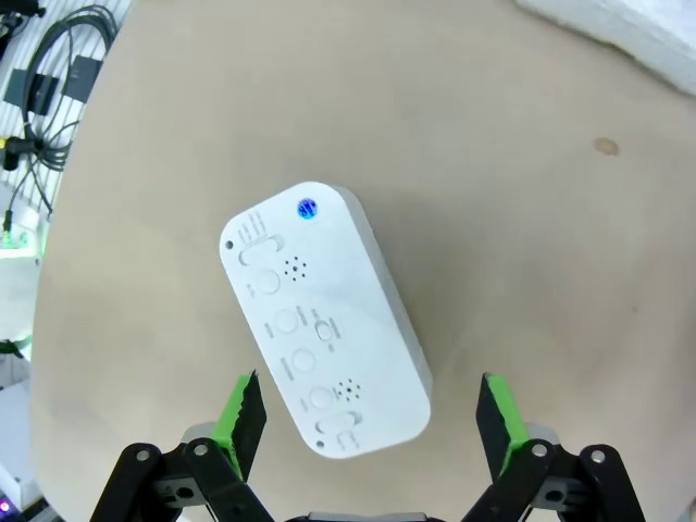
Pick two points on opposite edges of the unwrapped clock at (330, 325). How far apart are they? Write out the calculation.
True span ≈ 13.2 cm
Edge pixels: (274, 195), (383, 447)
Apparent span = √((383 - 274)² + (447 - 195)²) = 275 px
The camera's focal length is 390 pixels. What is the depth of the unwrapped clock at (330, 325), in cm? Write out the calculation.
Depth = focal length · true span / apparent span = 390 · 13.2 / 275 = 18.7 cm
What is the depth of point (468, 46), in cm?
19.6
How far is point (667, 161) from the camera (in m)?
0.180
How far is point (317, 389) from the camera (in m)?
0.185
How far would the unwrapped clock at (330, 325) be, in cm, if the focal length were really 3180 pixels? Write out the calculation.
Depth = focal length · true span / apparent span = 3180 · 13.2 / 275 = 152.6 cm
